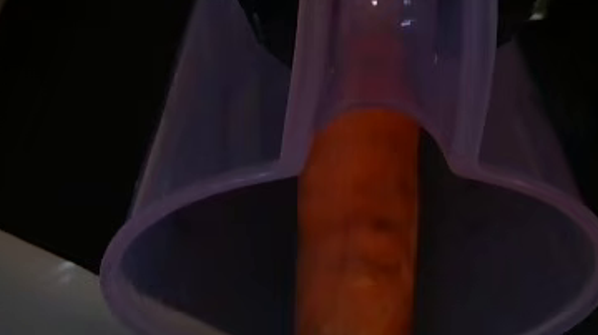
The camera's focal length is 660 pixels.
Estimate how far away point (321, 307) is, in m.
0.098
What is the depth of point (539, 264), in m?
0.131
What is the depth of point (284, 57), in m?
0.092
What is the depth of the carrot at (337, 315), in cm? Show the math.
True size ≈ 1.8 cm
Edges: (295, 315), (412, 317)
Size in the image = sqrt((412 - 295)^2 + (317 - 315)^2) = 117 px
Depth = focal length * true size / size in the image = 660 * 1.8 / 117 = 10.2 cm
